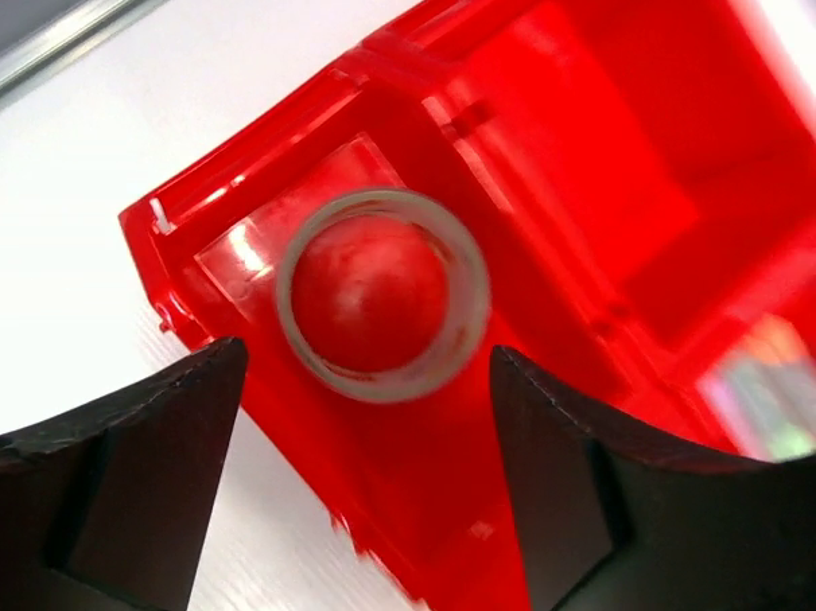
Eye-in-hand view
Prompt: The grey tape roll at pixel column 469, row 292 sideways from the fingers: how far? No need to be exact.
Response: 4 cm right.

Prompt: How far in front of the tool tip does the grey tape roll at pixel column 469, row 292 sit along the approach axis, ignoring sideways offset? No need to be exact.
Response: 6 cm.

